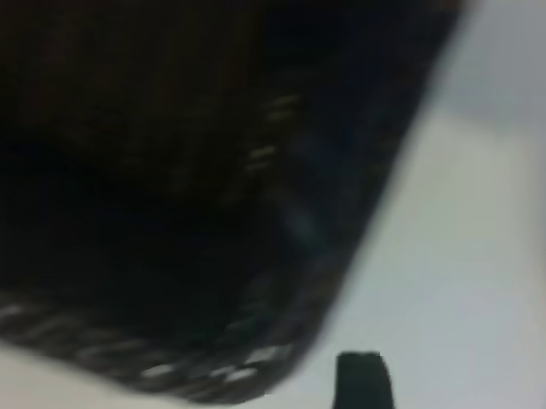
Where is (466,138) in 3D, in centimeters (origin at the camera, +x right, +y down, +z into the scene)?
(8.8, -3.0, 28.4)

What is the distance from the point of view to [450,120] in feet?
0.931

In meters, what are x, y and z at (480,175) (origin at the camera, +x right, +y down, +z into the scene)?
(0.096, -0.014, 0.287)

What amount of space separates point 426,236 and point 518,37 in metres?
0.095

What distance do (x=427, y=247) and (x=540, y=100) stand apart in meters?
0.082

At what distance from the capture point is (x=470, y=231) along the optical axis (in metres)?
0.290

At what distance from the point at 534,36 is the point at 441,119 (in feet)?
0.165

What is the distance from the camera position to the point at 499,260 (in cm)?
29.0

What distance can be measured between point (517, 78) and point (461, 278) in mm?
94

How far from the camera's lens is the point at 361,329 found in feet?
0.954

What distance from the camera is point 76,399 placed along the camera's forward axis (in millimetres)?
306

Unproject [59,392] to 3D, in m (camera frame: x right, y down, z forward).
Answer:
(-0.106, 0.093, 0.307)

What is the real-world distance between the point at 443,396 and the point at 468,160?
0.369ft

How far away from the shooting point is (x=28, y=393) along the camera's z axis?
0.307 metres

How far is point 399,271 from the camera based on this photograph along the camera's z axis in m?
0.291

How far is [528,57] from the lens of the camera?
0.269 m

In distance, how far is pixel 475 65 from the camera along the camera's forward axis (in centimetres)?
27.2
